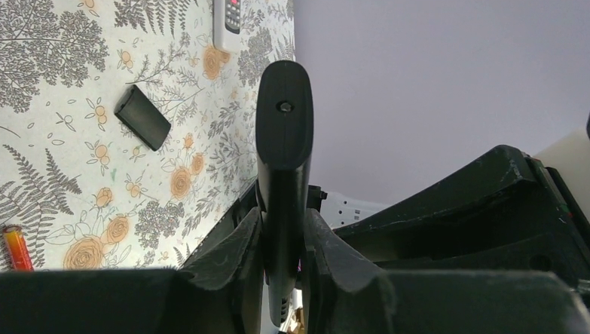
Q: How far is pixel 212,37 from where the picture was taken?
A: 44.6cm
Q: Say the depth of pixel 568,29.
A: 62.2cm
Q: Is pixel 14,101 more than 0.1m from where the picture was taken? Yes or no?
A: yes
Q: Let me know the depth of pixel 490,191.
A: 14.4cm
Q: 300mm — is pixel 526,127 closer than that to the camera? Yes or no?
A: no
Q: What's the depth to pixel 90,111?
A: 28.1cm
